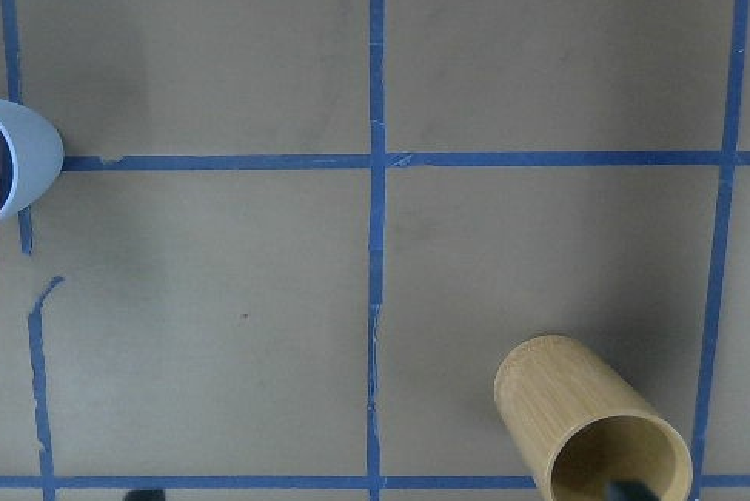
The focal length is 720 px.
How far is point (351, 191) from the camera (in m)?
0.49
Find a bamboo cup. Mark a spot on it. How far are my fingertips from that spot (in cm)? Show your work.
Where the fingertips would meet: pixel (380, 498), depth ~ 16.0 cm
Bamboo cup: pixel (569, 421), depth ~ 39.6 cm
Ahead = object depth - fingertip depth = 39.6 - 16.0 = 23.6 cm
Right of the fingertips ~ 12.1 cm
Down from the fingertips ~ 4.2 cm
Total distance = sqrt(ahead**2 + right**2 + down**2) = sqrt(23.6**2 + 12.1**2 + 4.2**2) = 26.9 cm
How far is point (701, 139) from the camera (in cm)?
48.3
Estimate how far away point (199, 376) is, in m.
0.52
